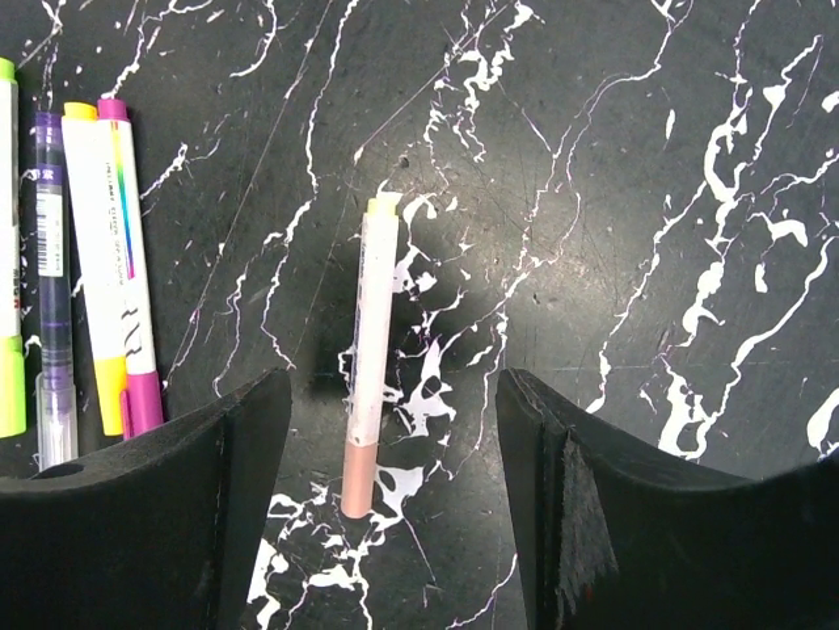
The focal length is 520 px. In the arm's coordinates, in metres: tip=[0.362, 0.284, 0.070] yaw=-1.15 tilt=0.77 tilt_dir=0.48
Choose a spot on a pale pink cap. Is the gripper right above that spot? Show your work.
Pale pink cap: pixel (357, 479)
Where the gripper would land: (402, 348)
Gap right in the picture ≈ -0.017 m
Gap up in the picture ≈ -0.050 m
Picture right, in the arm's axes = (cos(yaw), sin(yaw)) = (cos(-1.15), sin(-1.15)) = (0.408, -0.913)
Picture up, in the arm's axes = (-sin(yaw), cos(yaw)) = (0.913, 0.408)
Move = gap right × picture right + gap up × picture up = -0.017 × (0.408, -0.913) + (-0.050) × (0.913, 0.408) = (-0.053, -0.005) m
New position = tip + move = (0.362, 0.284) + (-0.053, -0.005) = (0.309, 0.279) m
Distance to move = √((-0.053)² + (-0.005)²) = 0.053 m
Lined up (within 0.02 m)? 0.053 ≥ 0.02, so no
